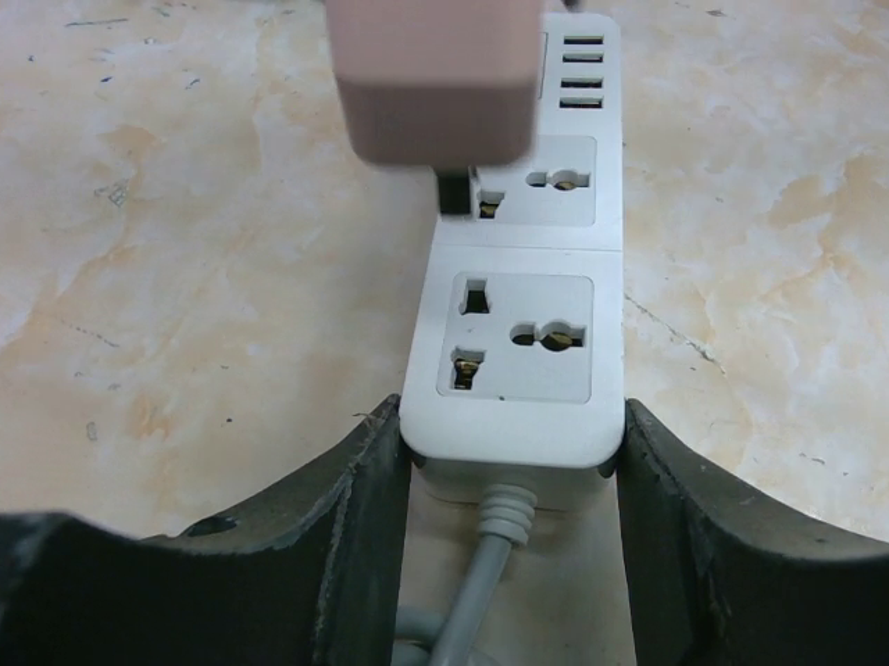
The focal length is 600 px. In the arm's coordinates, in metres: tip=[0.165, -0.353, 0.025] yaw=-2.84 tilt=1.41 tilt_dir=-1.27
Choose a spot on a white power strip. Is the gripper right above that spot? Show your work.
White power strip: at (513, 354)
Spot straight below the gripper: (514, 410)
Gap right in the picture ≈ 0.000 m
Gap up in the picture ≈ 0.004 m
Picture right, in the arm's axes = (cos(yaw), sin(yaw)) = (cos(-2.84), sin(-2.84)) = (-0.955, -0.297)
Picture up, in the arm's axes = (-sin(yaw), cos(yaw)) = (0.297, -0.955)
Move = gap right · picture right + gap up · picture up = 0.000 · (-0.955, -0.297) + 0.004 · (0.297, -0.955) = (0.001, -0.004) m
New position = tip + move = (0.165, -0.353) + (0.001, -0.004) = (0.166, -0.357) m
Distance to move = √(0.001² + (-0.004)²) = 0.004 m
Lined up (within 0.02 m)? 0.004 < 0.02, so yes
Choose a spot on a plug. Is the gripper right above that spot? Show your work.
Plug: at (431, 77)
Spot straight below the gripper: (514, 410)
Gap right in the picture ≈ -0.008 m
Gap up in the picture ≈ 0.000 m
Picture right, in the arm's axes = (cos(yaw), sin(yaw)) = (cos(-2.84), sin(-2.84)) = (-0.955, -0.297)
Picture up, in the arm's axes = (-sin(yaw), cos(yaw)) = (0.297, -0.955)
Move = gap right · picture right + gap up · picture up = -0.008 · (-0.955, -0.297) + 0.000 · (0.297, -0.955) = (0.008, 0.002) m
New position = tip + move = (0.165, -0.353) + (0.008, 0.002) = (0.173, -0.351) m
Distance to move = √(0.008² + 0.002²) = 0.008 m
Lined up (within 0.02 m)? 0.008 < 0.02, so yes
